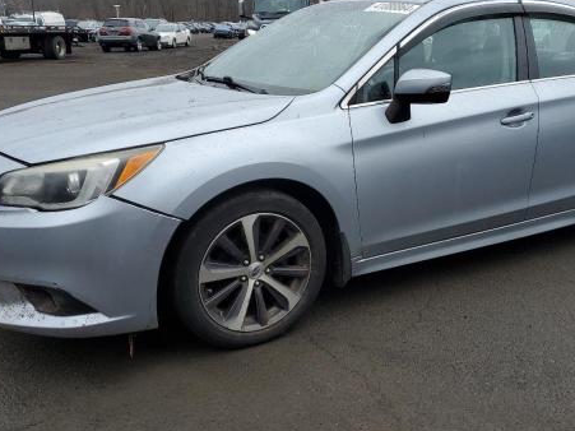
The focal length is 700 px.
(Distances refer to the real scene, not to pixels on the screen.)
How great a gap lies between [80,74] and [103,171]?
785 inches

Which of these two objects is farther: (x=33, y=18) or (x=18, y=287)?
(x=33, y=18)

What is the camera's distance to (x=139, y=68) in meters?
24.5

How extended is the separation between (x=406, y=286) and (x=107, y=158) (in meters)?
1.93

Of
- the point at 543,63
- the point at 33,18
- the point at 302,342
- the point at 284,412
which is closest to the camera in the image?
the point at 284,412

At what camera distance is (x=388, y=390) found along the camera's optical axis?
2.88m

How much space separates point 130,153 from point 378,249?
134cm

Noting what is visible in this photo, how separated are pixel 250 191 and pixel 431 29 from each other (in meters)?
1.40

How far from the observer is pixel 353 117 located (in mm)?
3352

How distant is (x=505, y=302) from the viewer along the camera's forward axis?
3724 mm

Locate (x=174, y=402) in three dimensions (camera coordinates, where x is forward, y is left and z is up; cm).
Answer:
(285, 45, -75)

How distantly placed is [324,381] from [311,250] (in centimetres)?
65

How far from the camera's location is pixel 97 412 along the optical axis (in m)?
2.80

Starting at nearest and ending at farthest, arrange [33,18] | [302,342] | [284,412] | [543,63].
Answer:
[284,412] → [302,342] → [543,63] → [33,18]

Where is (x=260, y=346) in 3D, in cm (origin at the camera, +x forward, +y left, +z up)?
(330, 12, -61)

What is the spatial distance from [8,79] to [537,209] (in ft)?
58.2

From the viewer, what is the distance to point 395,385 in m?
2.91

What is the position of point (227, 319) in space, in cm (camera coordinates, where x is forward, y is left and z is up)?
(319, 27, -47)

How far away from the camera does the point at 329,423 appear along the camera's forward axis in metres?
2.67

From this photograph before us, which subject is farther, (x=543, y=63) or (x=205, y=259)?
(x=543, y=63)

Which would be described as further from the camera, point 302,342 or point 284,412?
point 302,342

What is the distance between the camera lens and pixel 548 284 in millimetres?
3946

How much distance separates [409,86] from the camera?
3.25m
